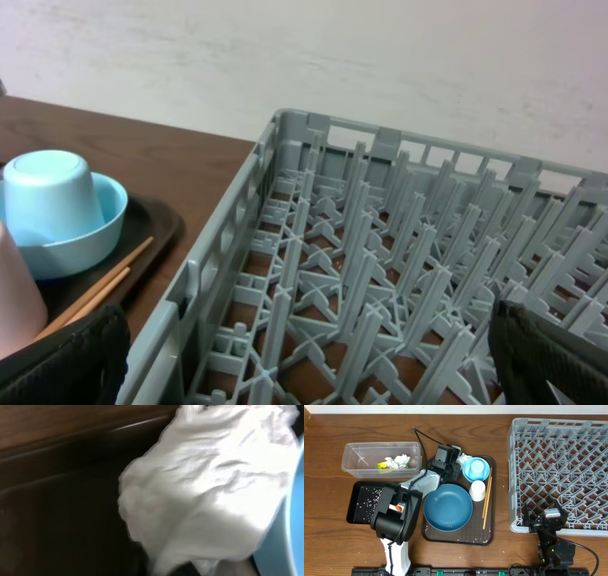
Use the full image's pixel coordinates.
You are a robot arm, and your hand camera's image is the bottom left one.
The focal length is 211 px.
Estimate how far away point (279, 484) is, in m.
0.076
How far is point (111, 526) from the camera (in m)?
0.110
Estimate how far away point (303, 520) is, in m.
0.092
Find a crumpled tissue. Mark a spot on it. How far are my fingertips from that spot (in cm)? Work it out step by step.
Where the fingertips would meet: pixel (150, 552), depth ≈ 9.5 cm
Crumpled tissue: pixel (204, 491), depth ≈ 7.4 cm
Ahead = object depth − fingertip depth = 7.4 − 9.5 = -2.1 cm
Right of the fingertips ≈ 1.9 cm
Down from the fingertips ≈ -2.9 cm
Distance = √(ahead² + right² + down²) = √((-2.1)² + 1.9² + (-2.9)²) = 4.1 cm
